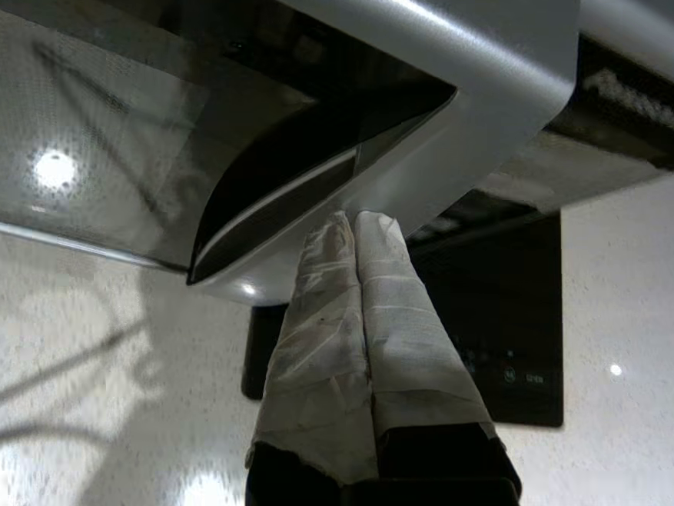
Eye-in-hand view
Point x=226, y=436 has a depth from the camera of 330 mm.
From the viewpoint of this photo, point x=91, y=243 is 306 mm away.
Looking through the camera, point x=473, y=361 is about 437 mm away.
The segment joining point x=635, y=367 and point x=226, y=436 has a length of 446 mm.
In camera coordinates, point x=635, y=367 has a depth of 545 mm.
